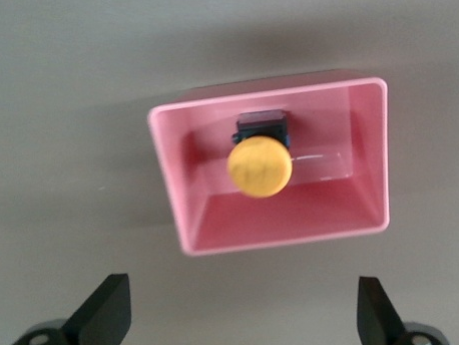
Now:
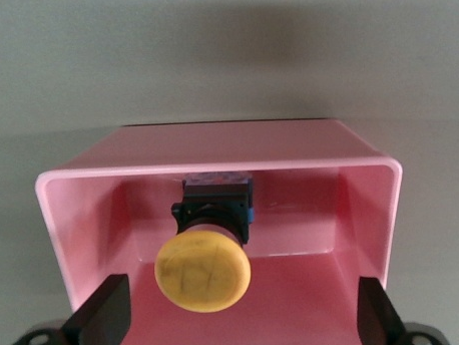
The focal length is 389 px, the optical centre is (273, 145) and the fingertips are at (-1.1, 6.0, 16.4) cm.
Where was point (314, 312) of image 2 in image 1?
[339, 211]
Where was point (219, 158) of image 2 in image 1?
[262, 90]
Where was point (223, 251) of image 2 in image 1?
[272, 148]
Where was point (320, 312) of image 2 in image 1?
[343, 211]
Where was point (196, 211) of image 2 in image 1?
[250, 134]
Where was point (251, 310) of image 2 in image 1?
[294, 214]
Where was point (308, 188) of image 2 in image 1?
[327, 125]
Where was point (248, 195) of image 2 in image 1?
[283, 125]
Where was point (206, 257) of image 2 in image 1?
[261, 153]
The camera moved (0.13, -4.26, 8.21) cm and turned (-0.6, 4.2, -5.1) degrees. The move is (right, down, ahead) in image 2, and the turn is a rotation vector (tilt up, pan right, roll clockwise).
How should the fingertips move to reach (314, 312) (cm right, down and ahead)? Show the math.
In image 1: (339, 211)
Lens distortion: small
Without the rotation = (339, 211) rotated by (0.6, -4.2, 5.1) degrees = (304, 211)
Disparity in y = 211 − 312 = -101 px
Pixels from centre = 211 − 145 = 66 px
Depth = (focal length × move down − pixels from centre × move ahead) ÷ disparity = (389 × (-4.26) − 66 × 8.21) ÷ (-101) = (-1657.14 − 541.86) ÷ (-101) = -2199 ÷ (-101) = 21.8 cm
Right of the camera = (x − centre x) × depth ÷ focal length = (314 − 273) × 21.8 ÷ 389 = 2.3 cm
Down from the camera = (y − centre y) × depth ÷ focal length = (312 − 145) × 21.8 ÷ 389 = 9.4 cm
From the fingertips = (right, down, depth) − fingertips = (2.3, 9.4, 21.8) − (-1.1, 6.0, 16.4) = (3.4, 3.4, 5.4) cm
Is that point where the fingertips would close? no
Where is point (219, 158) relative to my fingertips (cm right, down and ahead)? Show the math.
In image 1: (262, 90)
Lens distortion: small
Without the rotation = (262, 90) rotated by (0.6, -4.2, 5.1) degrees = (239, 84)
Disparity in y = 84 − 158 = -74 px
Pixels from centre = 84 − 145 = -61 px
Depth = (focal length × move down − pixels from centre × move ahead) ÷ disparity = (389 × (-4.26) − (-61) × 8.21) ÷ (-74) = (-1657.14 − (-500.81)) ÷ (-74) = -1156.33 ÷ (-74) = 15.6 cm
Right of the camera = (x − centre x) × depth ÷ focal length = (219 − 273) × 15.6 ÷ 389 = -2.2 cm
Down from the camera = (y − centre y) × depth ÷ focal length = (158 − 145) × 15.6 ÷ 389 = 0.5 cm
From the fingertips = (right, down, depth) − fingertips = (-2.2, 0.5, 15.6) − (-1.1, 6.0, 16.4) = (-1.1, -5.5, -0.8) cm
Is that point where the fingertips would close? no
